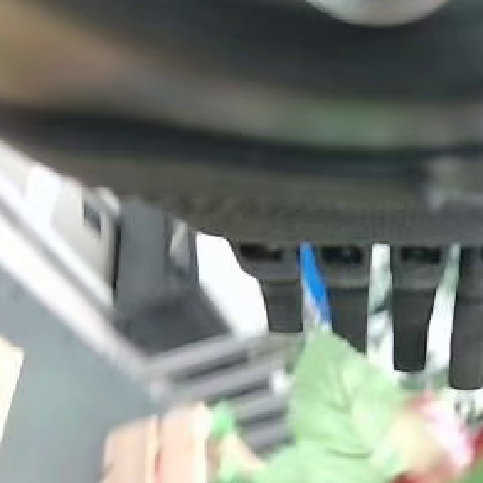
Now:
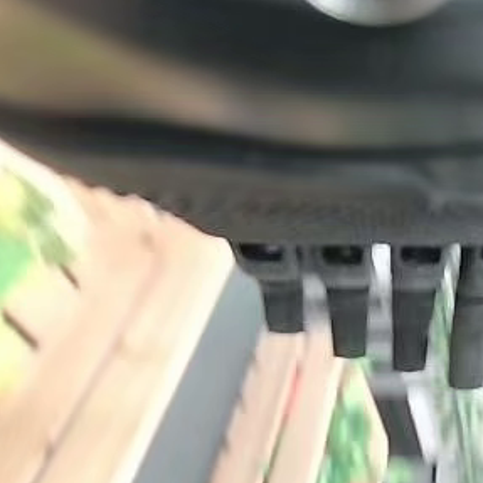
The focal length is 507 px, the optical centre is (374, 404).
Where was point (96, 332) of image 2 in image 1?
out of view
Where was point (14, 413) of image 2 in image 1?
out of view
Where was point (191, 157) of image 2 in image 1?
on the gripper
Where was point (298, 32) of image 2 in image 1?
on the gripper
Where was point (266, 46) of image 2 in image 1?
on the gripper
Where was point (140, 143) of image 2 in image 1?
on the gripper
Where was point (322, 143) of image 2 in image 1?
on the gripper
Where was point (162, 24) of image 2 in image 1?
on the gripper
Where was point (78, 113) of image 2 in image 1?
on the gripper
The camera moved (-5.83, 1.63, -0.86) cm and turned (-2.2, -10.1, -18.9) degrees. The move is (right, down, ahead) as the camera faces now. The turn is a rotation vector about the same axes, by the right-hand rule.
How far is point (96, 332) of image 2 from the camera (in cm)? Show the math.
Same point in image 1: out of view, so can't triangulate
Estimated depth: about 38.9 cm
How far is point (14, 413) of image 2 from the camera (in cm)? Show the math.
Same point in image 1: out of view, so can't triangulate
Estimated depth: about 34.9 cm
